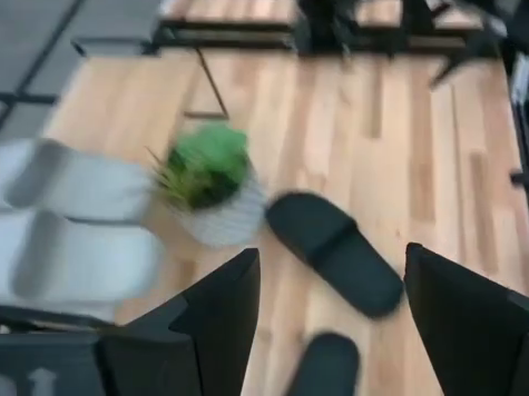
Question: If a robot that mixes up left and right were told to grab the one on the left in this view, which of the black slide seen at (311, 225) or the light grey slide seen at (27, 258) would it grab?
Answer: the black slide

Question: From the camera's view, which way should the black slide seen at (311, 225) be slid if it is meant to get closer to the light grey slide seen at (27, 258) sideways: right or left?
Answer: left

